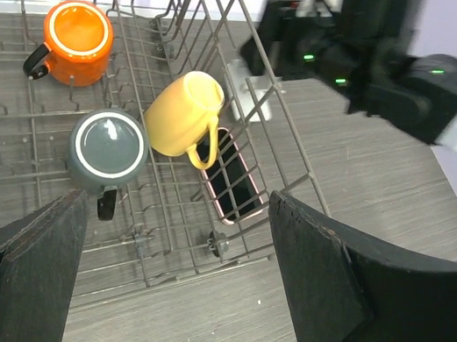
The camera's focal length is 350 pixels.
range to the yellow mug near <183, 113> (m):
0.41
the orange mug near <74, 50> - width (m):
0.08
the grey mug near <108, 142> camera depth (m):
0.36
